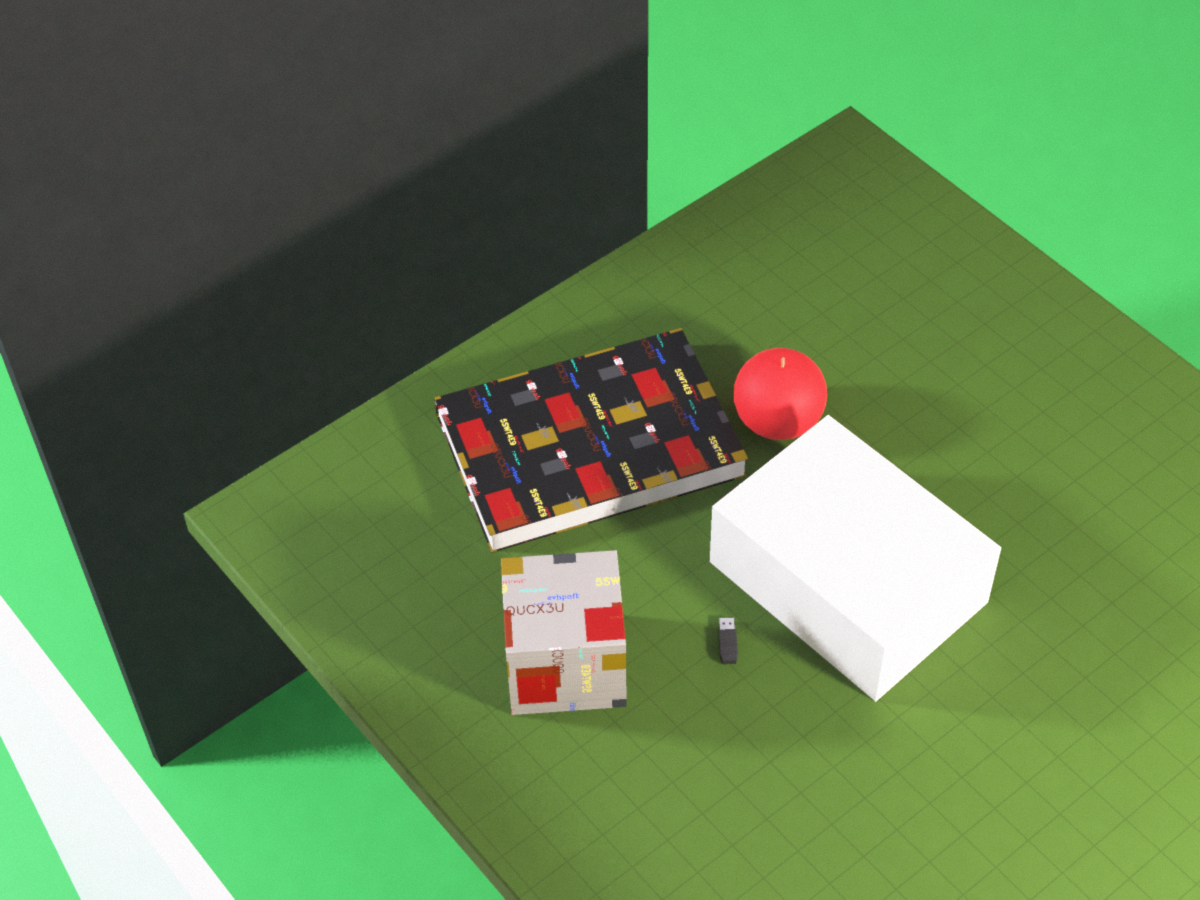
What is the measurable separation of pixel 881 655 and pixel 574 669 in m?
0.237

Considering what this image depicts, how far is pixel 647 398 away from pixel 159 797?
43.48 inches

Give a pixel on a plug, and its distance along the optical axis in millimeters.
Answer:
(727,641), 1666 millimeters

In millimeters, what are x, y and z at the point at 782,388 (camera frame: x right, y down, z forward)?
(155, -52, 1747)

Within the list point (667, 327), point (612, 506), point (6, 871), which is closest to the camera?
point (612, 506)

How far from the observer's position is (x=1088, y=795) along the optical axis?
1.584 m

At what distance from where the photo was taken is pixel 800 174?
200.2 cm

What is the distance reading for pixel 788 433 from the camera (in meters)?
1.766

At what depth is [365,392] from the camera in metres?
2.400

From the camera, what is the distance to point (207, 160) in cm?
199.1

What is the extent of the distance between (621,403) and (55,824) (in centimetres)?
63.3

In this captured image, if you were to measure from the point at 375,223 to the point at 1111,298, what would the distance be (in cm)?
133.0

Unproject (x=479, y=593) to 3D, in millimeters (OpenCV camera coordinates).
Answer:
(-100, 119, 1707)

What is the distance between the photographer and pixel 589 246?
2515 mm

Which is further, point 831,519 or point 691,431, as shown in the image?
point 691,431

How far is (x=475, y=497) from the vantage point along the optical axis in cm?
173.6

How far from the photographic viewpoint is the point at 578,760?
1610 mm

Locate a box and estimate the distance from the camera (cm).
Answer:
(564, 632), 157.2 cm

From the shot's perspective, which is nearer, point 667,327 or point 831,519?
point 831,519
